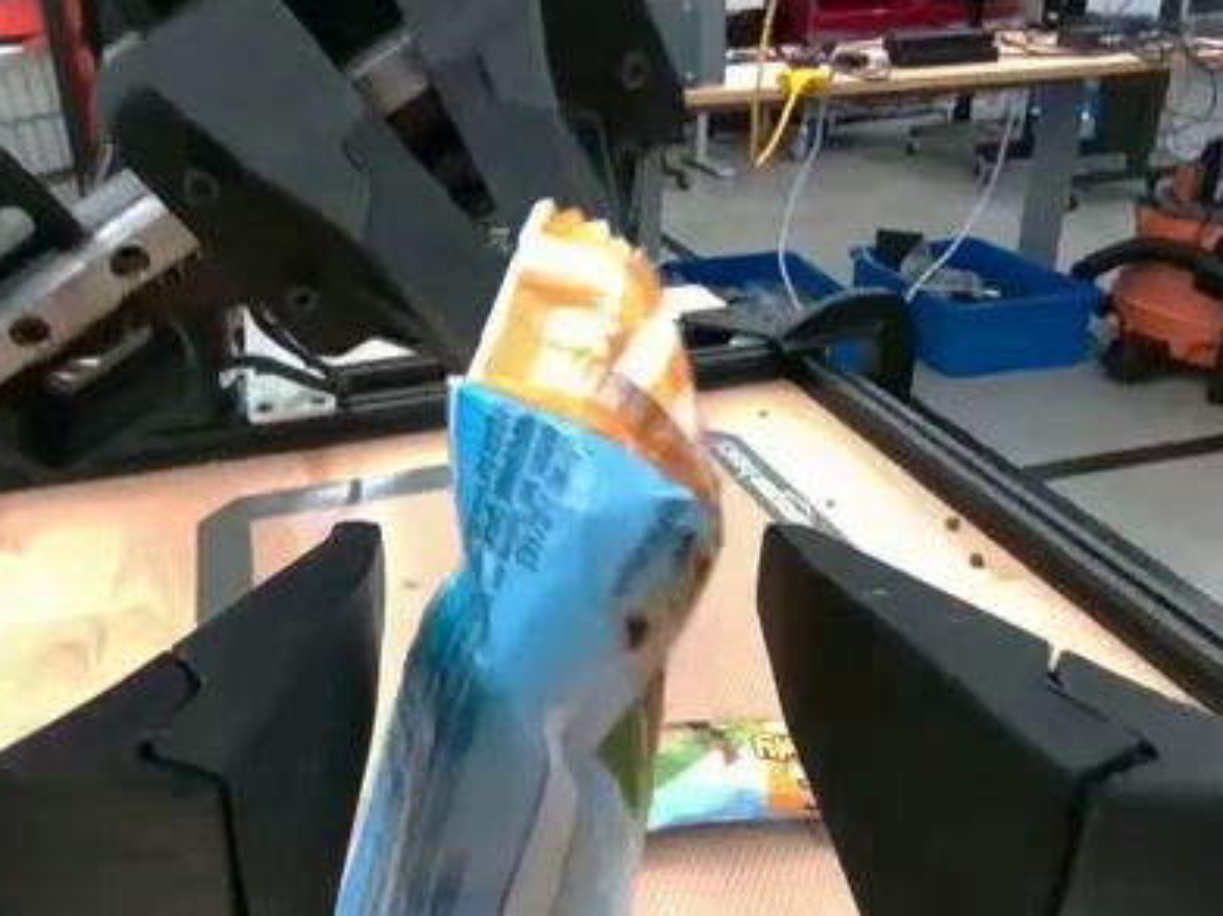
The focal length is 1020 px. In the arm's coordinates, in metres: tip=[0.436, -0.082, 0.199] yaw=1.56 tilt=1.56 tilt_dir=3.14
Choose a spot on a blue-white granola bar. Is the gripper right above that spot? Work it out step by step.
Blue-white granola bar: at (548, 542)
Going straight down, the gripper lands at: (576, 566)
Error right in the image: about -0.004 m
Error up in the image: about -0.023 m (measured in the arm's xy plane; from this camera angle, the point appears above the landing spot)
Image right, in the arm's axes = (cos(yaw), sin(yaw)) = (cos(1.56), sin(1.56)) = (0.011, 1.000)
Image up, in the arm's axes = (-sin(yaw), cos(yaw)) = (-1.000, 0.011)
Move = error right * image right + error up * image up = -0.004 * (0.011, 1.000) + (-0.023) * (-1.000, 0.011) = (0.023, -0.004) m
Goal = tip + move = (0.436, -0.082) + (0.023, -0.004) = (0.459, -0.086) m
Length of the move = sqrt(0.023^2 + (-0.004)^2) = 0.023 m
Lined up (within 0.02 m)? 0.023 >= 0.02, so no
